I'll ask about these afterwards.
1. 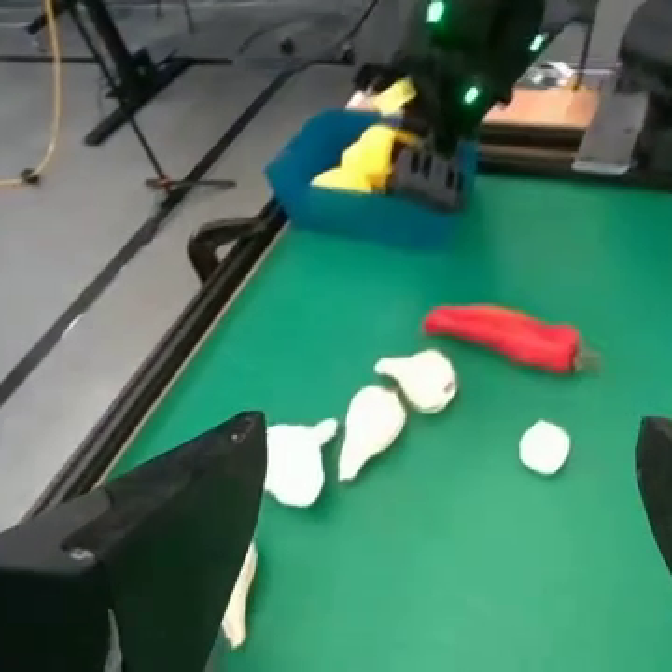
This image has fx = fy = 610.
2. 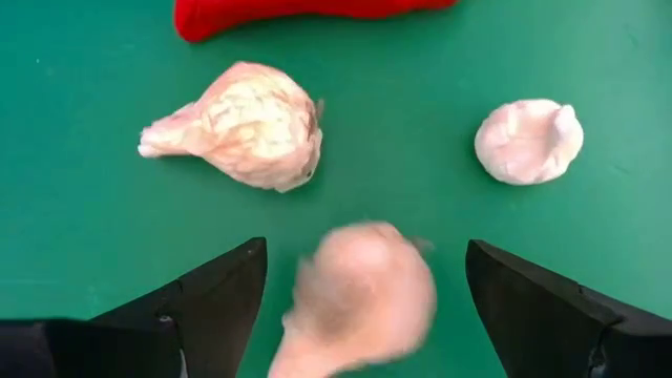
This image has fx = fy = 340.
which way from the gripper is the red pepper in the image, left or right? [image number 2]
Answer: left
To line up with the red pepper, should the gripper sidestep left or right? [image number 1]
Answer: right
